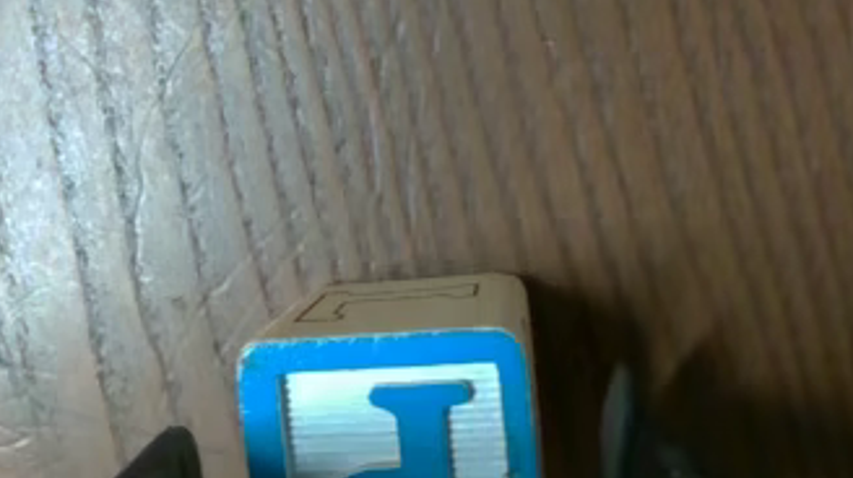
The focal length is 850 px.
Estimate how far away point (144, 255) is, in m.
0.119
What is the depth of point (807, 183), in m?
0.104
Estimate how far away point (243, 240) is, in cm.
11.7
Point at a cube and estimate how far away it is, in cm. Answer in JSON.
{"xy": [386, 377], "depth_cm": 8.4}
